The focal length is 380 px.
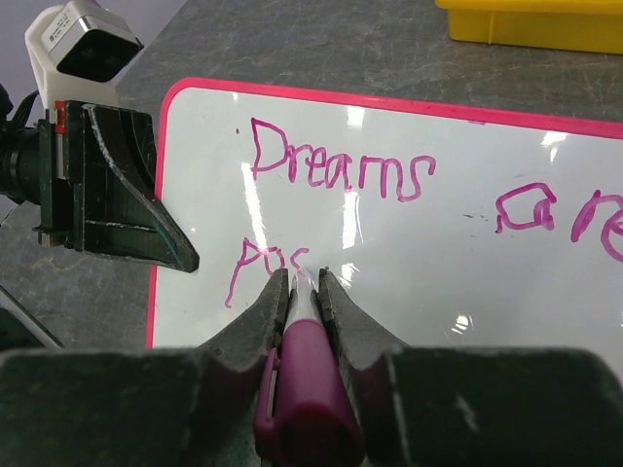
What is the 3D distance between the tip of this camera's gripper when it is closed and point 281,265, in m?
0.075

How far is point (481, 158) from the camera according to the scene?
0.548 ft

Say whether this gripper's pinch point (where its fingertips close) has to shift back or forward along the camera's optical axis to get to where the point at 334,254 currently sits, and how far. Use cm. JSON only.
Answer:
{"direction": "forward", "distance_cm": 5.7}

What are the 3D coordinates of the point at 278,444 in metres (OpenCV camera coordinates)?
(-0.005, 0.034, 0.062)

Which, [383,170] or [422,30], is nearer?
[383,170]

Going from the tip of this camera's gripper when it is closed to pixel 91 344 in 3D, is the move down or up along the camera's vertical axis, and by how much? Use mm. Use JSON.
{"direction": "down", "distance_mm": 102}

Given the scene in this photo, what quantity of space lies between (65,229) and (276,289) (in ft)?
0.664

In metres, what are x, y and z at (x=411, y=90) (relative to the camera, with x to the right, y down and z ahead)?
(0.113, -0.159, 0.421)

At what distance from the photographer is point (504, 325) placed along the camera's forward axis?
170 millimetres

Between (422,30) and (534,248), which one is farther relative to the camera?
(422,30)

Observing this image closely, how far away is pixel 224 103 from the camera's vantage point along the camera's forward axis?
224mm

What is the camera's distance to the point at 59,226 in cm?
25.0

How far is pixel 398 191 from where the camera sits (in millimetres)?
186

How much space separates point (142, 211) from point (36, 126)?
0.360 ft

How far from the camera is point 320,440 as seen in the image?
0.064 meters

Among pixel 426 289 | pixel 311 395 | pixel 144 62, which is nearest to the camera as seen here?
pixel 311 395

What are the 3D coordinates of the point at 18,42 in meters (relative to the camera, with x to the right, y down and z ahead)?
(-0.435, -0.287, 0.563)

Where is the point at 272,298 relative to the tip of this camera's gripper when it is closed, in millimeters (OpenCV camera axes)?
(-9, 1, -35)

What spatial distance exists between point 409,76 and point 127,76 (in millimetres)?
477

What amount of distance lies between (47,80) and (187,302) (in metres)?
0.164

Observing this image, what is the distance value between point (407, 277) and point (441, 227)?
0.030 meters

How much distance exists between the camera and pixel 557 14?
13.59 inches

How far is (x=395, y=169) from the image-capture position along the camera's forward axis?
0.607ft

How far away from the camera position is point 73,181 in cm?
24.2

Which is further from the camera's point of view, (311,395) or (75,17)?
(75,17)

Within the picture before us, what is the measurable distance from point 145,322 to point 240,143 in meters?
0.267

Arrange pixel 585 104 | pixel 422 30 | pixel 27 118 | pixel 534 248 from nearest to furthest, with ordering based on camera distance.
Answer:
pixel 534 248 → pixel 27 118 → pixel 585 104 → pixel 422 30
